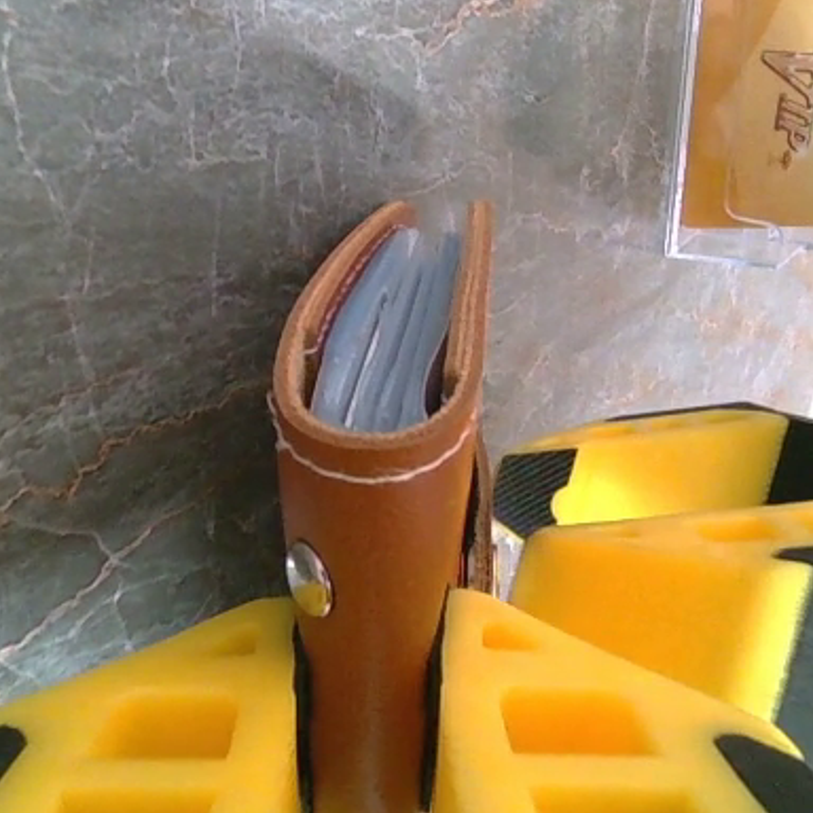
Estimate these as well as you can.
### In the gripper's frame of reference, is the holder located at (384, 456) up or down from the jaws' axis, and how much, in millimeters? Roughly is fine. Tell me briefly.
Target offset 36 mm up.

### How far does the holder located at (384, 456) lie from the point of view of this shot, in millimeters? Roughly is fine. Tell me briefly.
Maybe 64 mm.

